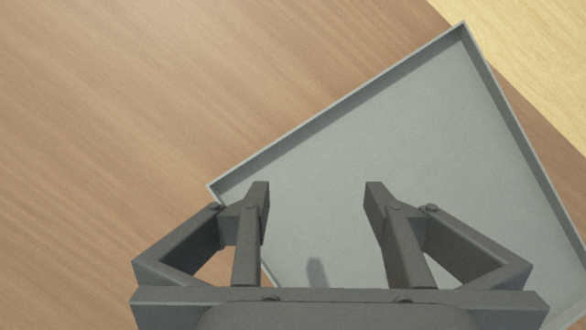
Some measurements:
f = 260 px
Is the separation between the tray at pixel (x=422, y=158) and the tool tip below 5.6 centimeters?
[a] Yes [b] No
[b]
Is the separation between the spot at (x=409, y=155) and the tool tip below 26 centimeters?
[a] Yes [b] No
[a]
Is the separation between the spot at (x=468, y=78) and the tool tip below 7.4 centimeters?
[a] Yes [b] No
[b]
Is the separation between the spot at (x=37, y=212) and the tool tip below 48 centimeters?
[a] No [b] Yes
[b]
